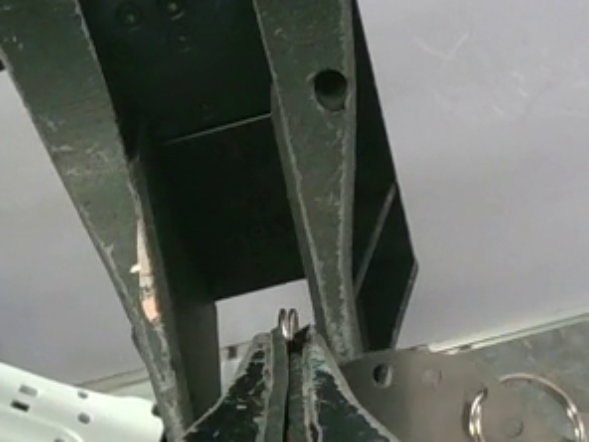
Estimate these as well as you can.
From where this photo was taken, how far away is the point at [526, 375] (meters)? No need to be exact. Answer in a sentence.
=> The distance between the lens and the point at [526, 375] is 0.59 m.
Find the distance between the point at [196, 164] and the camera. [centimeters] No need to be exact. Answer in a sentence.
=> The point at [196, 164] is at a depth of 21 cm.
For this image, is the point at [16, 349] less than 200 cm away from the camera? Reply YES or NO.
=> YES
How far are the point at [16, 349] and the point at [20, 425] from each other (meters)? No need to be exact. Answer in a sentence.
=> The vector from the point at [16, 349] to the point at [20, 425] has a length of 0.38 m.
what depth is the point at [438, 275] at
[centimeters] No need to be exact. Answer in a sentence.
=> Relative to the camera, the point at [438, 275] sits at a depth of 72 cm.
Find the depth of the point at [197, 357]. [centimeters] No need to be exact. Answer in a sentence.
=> The point at [197, 357] sits 19 cm from the camera.
